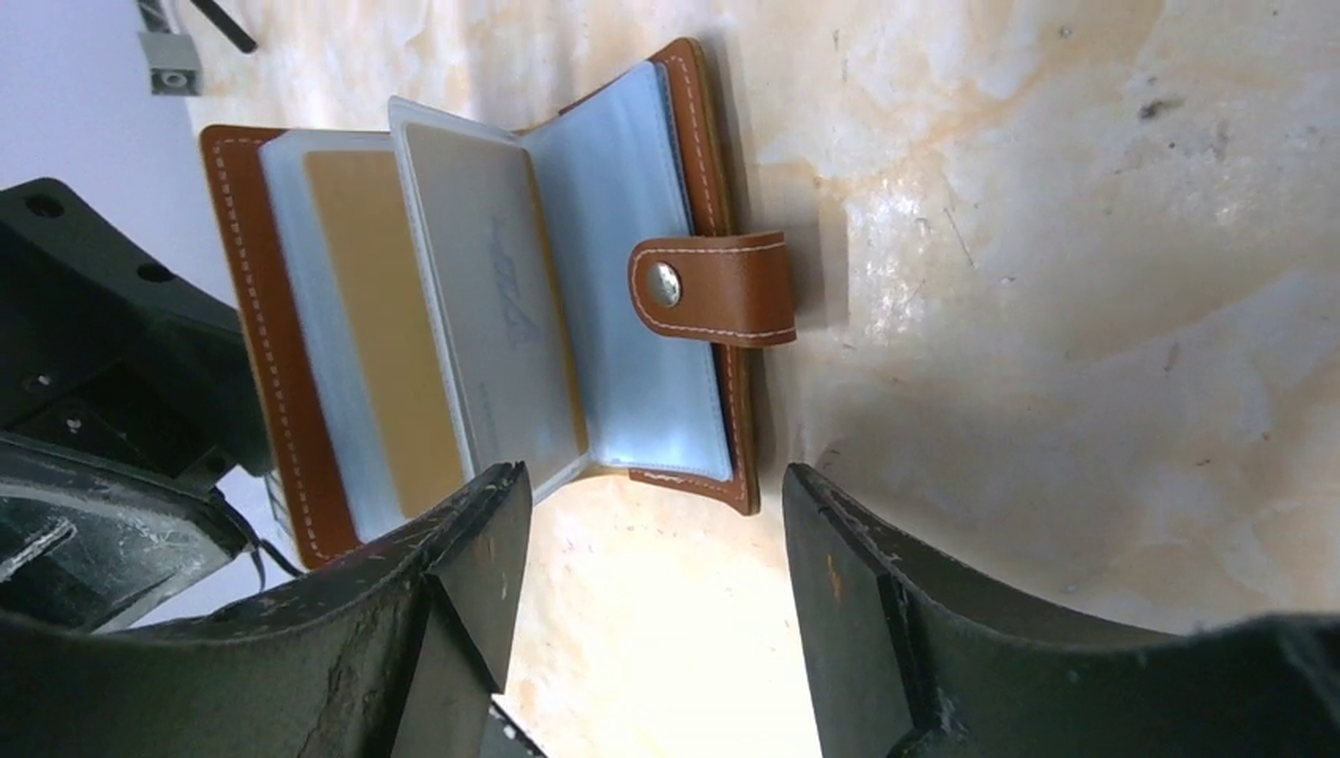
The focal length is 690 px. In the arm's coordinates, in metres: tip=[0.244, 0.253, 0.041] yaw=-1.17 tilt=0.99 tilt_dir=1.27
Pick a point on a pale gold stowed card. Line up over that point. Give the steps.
Pale gold stowed card: pixel (351, 174)
Going straight down, the gripper lands at: (709, 457)
Gap right in the image ≈ -0.064 m
Gap up in the image ≈ 0.063 m
Image right, in the arm's axes = (cos(yaw), sin(yaw)) = (cos(-1.17), sin(-1.17)) = (0.390, -0.921)
Image up, in the arm's axes = (-sin(yaw), cos(yaw)) = (0.921, 0.390)
Move = gap right · image right + gap up · image up = -0.064 · (0.390, -0.921) + 0.063 · (0.921, 0.390) = (0.033, 0.084) m
Goal = tip + move = (0.244, 0.253) + (0.033, 0.084) = (0.277, 0.337) m
Length of the move = √(0.033² + 0.084²) = 0.090 m
Already lined up (within 0.02 m)? 0.090 ≥ 0.02, so no
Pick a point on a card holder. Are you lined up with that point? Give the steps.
Card holder: pixel (593, 367)
Going straight down, the gripper lands at: (709, 457)
Gap right in the image ≈ -0.039 m
Gap up in the image ≈ 0.015 m
Image right, in the arm's axes = (cos(yaw), sin(yaw)) = (cos(-1.17), sin(-1.17)) = (0.390, -0.921)
Image up, in the arm's axes = (-sin(yaw), cos(yaw)) = (0.921, 0.390)
Move = gap right · image right + gap up · image up = -0.039 · (0.390, -0.921) + 0.015 · (0.921, 0.390) = (-0.001, 0.042) m
Goal = tip + move = (0.244, 0.253) + (-0.001, 0.042) = (0.243, 0.295) m
Length of the move = √((-0.001)² + 0.042²) = 0.042 m
Lined up (within 0.02 m)? 0.042 ≥ 0.02, so no
